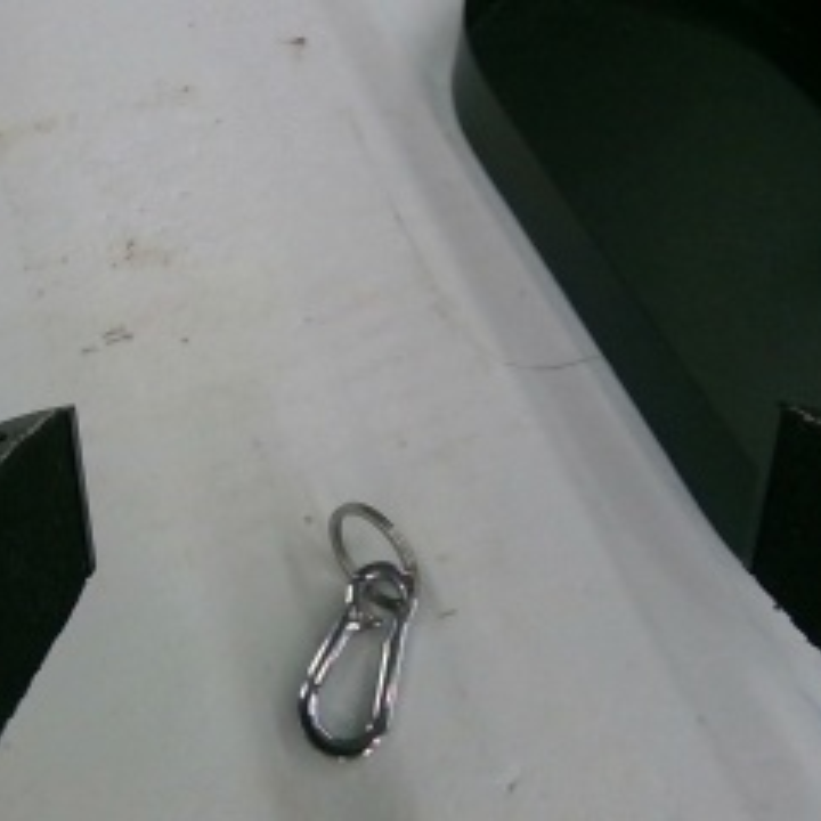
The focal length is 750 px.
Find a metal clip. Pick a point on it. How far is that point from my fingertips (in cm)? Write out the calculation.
Where the fingertips would meet: pixel (397, 452), depth ≈ 11.2 cm
Metal clip: pixel (381, 596), depth ≈ 19.1 cm
Forward = object depth - fingertip depth = 19.1 - 11.2 = 7.9 cm
Right of the fingertips ≈ 0.2 cm
Down from the fingertips ≈ 4.2 cm
Straight-line distance = √(forward² + right² + down²) = √(7.9² + 0.2² + 4.2²) = 8.9 cm
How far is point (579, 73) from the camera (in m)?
0.282
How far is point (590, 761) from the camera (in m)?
0.180
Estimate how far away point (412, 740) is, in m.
0.181
